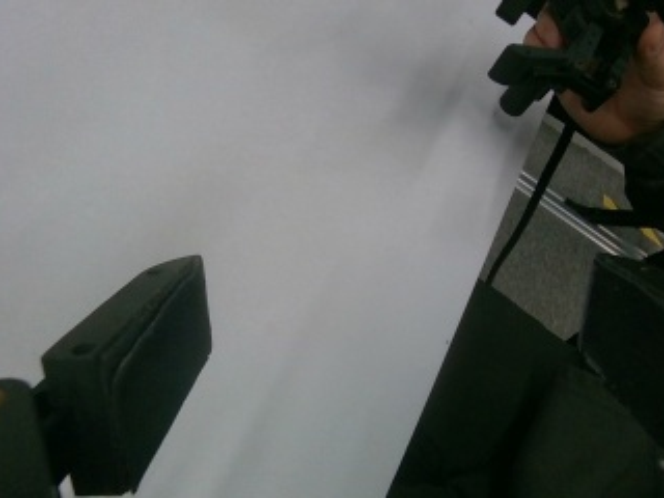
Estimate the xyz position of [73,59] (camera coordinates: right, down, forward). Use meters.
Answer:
(-0.162, -0.119, 0.288)

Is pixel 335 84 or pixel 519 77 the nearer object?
pixel 519 77

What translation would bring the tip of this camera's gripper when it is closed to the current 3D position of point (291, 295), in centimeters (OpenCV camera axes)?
(-3.8, 2.0, 15.3)

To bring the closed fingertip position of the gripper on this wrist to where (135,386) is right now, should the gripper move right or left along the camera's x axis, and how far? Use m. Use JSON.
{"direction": "left", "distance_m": 0.045}

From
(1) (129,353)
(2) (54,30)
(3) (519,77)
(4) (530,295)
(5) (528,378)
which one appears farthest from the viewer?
(4) (530,295)

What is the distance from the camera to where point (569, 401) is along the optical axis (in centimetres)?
34.9

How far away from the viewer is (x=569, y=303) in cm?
126.4

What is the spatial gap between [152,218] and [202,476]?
13.9cm

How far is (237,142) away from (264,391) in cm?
16.0

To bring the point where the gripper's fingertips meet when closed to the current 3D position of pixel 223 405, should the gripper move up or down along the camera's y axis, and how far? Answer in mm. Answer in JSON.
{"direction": "down", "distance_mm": 72}

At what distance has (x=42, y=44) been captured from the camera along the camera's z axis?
0.934 feet

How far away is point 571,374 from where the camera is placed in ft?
1.181

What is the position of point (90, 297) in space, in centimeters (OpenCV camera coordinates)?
(-12.2, 2.5, 23.2)

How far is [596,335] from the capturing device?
86 millimetres

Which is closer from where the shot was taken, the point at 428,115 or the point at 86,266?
the point at 86,266

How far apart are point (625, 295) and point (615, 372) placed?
0.014 meters

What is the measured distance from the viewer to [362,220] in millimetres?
305

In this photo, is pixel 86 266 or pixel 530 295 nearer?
pixel 86 266

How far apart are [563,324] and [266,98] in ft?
3.872

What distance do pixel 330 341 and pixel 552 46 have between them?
0.811ft

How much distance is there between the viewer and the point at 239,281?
0.260 metres

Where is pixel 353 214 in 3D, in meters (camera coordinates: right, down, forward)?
(0.015, -0.023, 0.305)

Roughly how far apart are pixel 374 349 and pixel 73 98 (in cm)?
23.5

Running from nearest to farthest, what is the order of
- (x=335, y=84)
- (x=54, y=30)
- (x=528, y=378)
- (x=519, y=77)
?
1. (x=519, y=77)
2. (x=54, y=30)
3. (x=335, y=84)
4. (x=528, y=378)

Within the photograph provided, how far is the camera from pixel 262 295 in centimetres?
26.0

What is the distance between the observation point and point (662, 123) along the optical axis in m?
0.334

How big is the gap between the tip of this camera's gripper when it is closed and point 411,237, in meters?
0.204
